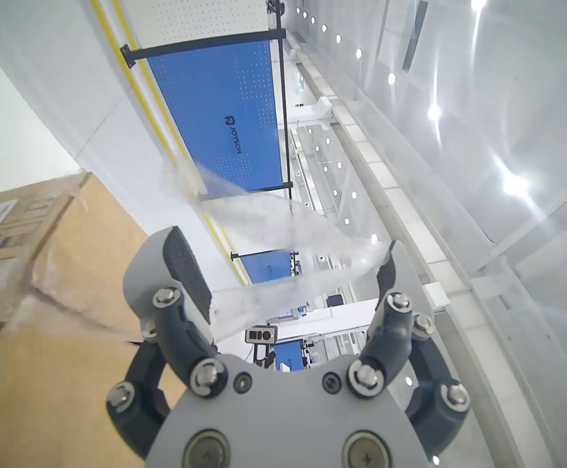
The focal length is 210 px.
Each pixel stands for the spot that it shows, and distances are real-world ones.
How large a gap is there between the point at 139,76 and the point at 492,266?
631.0cm

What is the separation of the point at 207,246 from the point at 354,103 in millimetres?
7434

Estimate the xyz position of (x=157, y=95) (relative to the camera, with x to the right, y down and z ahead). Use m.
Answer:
(-1.100, -1.157, 1.697)

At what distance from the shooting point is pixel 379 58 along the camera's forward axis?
5839 mm

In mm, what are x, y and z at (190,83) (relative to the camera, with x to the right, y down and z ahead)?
(-806, -1231, 1667)

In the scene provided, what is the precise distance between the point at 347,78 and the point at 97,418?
9.672 meters

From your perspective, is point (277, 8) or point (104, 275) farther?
point (277, 8)

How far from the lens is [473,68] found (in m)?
3.480

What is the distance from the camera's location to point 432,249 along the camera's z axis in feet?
16.469

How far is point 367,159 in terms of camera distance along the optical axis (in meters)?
6.434

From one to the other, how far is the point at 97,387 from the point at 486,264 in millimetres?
6056

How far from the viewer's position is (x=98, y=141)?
1122 mm

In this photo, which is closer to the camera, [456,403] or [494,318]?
[456,403]

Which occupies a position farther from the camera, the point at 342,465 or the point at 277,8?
the point at 277,8

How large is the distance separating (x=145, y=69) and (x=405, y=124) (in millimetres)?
6089

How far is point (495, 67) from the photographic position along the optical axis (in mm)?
3088

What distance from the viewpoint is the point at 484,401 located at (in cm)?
372.5

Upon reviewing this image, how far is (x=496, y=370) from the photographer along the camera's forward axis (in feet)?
12.069

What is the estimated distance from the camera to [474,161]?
401.8 centimetres

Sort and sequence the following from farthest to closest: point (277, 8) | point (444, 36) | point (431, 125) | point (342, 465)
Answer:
point (431, 125), point (444, 36), point (277, 8), point (342, 465)

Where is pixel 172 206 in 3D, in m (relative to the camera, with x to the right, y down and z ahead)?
(-1.069, -0.254, 1.913)

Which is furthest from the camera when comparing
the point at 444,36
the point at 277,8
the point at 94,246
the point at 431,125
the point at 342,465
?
the point at 431,125

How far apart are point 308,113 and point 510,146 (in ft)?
19.942
